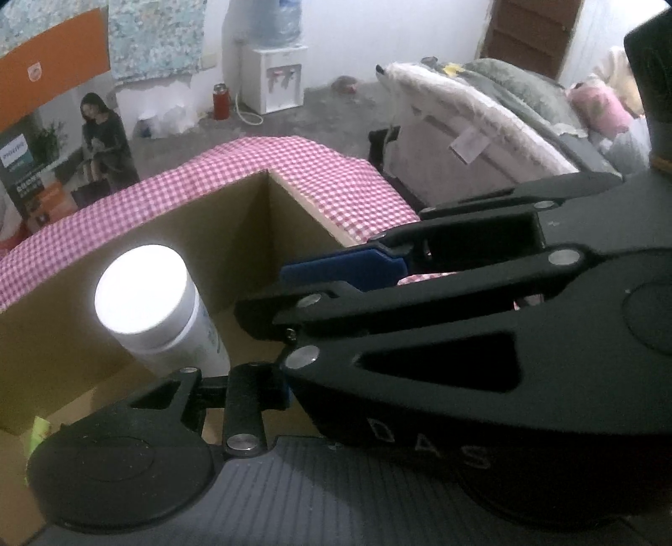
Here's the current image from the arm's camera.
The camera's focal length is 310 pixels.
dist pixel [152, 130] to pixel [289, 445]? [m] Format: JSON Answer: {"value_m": 1.736}
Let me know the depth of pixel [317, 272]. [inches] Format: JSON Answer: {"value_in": 4.1}
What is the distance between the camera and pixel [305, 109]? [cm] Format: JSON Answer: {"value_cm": 160.2}
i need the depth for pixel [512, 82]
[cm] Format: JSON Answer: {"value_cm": 49.8}
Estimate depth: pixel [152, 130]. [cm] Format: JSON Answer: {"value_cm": 128.2}
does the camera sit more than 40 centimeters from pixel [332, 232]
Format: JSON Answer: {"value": false}
